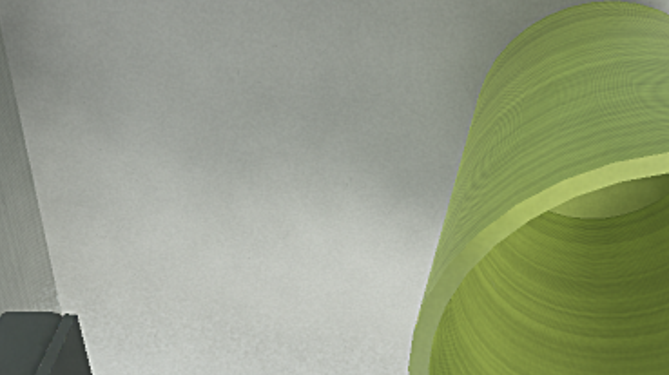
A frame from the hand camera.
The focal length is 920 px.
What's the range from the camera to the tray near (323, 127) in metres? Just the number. 0.21
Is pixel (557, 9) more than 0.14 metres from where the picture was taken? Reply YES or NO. YES
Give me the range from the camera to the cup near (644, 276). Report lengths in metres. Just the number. 0.19
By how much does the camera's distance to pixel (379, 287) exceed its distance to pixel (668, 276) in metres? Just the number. 0.04
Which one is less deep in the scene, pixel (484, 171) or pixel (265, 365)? pixel (484, 171)
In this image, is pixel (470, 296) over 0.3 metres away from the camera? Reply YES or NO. NO
